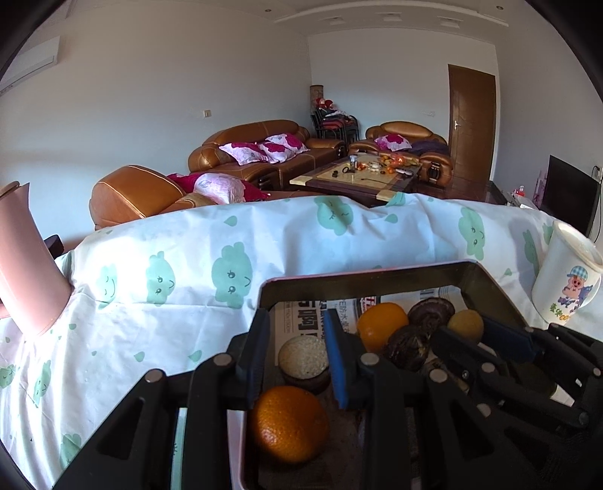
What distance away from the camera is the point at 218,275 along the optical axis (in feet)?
0.758

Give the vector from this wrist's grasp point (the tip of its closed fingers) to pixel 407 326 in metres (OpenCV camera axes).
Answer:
(0.076, 0.011, 0.006)

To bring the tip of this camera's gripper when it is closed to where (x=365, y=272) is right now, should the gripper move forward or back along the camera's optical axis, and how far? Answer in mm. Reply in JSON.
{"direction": "forward", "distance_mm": 44}

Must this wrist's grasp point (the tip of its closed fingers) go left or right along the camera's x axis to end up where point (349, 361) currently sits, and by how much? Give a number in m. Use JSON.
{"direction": "right", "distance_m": 0.021}

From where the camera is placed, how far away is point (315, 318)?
0.190 meters

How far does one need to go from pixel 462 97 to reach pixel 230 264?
179.31 inches

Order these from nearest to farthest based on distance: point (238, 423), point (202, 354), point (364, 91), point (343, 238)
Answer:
point (238, 423) < point (202, 354) < point (343, 238) < point (364, 91)

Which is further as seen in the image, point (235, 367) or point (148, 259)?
point (148, 259)

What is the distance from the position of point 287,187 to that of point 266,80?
207.5 cm

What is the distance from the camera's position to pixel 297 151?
8.900 feet

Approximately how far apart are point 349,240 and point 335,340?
13.9 centimetres

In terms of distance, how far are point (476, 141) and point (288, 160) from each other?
338.3 centimetres

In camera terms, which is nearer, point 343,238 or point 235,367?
point 235,367

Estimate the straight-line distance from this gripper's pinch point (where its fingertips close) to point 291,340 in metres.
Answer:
0.025

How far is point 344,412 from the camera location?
12.5 centimetres

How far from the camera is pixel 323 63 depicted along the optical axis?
3.260 m

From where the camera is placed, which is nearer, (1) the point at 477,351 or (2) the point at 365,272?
(1) the point at 477,351

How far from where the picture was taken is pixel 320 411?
103mm

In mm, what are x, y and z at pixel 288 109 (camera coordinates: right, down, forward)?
(-101, -2511, 3337)

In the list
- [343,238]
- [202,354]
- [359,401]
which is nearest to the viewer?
[359,401]

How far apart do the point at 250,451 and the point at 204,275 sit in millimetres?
183

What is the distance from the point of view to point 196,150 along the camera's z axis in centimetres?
222.7

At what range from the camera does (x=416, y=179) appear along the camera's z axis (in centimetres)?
179.9

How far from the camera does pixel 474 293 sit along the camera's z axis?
175mm

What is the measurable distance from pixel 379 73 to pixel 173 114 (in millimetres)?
3454

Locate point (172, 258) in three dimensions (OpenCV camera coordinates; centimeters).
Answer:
(-13.7, 0.1, 23.4)

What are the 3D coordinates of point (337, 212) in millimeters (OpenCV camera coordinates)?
(44, -47, 232)
